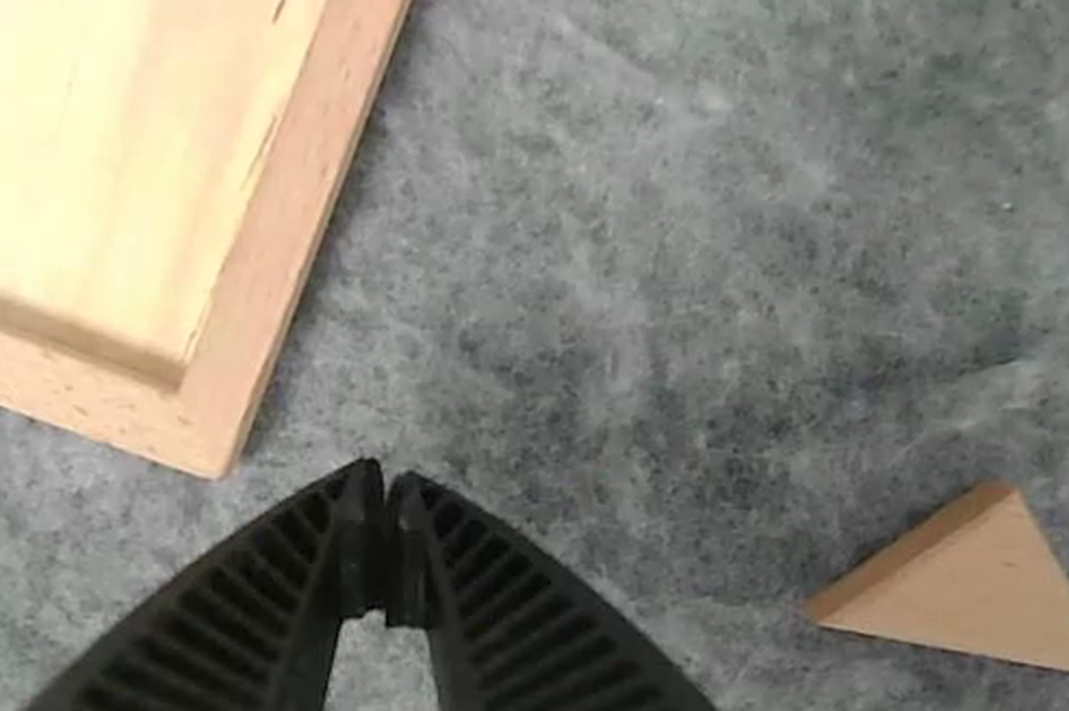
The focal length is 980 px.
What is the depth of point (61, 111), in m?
0.138
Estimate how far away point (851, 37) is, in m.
0.143
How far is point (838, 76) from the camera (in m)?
0.143
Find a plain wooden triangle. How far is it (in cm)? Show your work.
Position in the image: (970, 586)
Endpoints: (962, 651), (992, 484)
Span in pixels = √((992 − 962)² + (651 − 484)²) = 170 px
Real span ≈ 2.4 cm
Distance from the camera = focal length × real span / span in pixels = 980 × 2.4 / 170 = 13.8 cm
